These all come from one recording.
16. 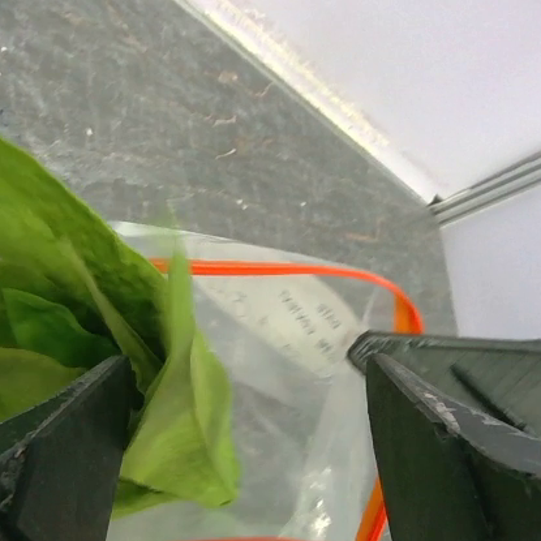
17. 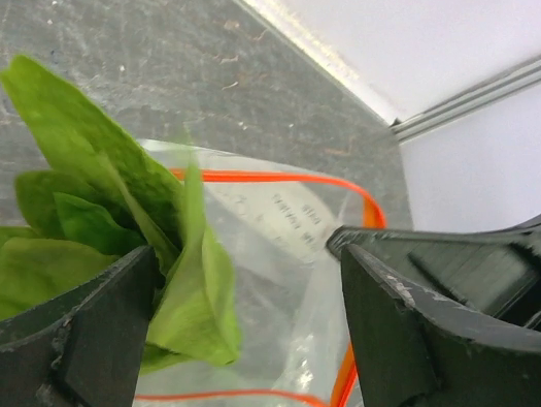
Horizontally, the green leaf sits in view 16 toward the left.
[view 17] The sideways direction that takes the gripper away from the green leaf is right.
